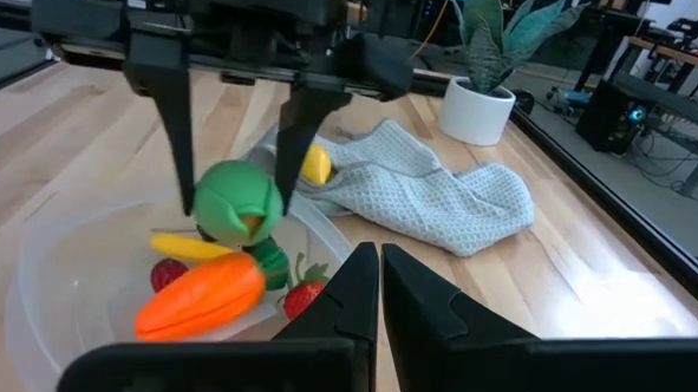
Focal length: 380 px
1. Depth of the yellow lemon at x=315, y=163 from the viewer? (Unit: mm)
382 mm
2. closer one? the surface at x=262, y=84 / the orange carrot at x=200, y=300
the orange carrot at x=200, y=300
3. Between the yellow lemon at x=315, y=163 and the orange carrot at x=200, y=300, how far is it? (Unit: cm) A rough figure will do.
21 cm
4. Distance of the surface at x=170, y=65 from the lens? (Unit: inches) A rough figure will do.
7 in
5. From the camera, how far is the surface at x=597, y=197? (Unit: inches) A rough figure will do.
19 in
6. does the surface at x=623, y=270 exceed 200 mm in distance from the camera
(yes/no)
yes
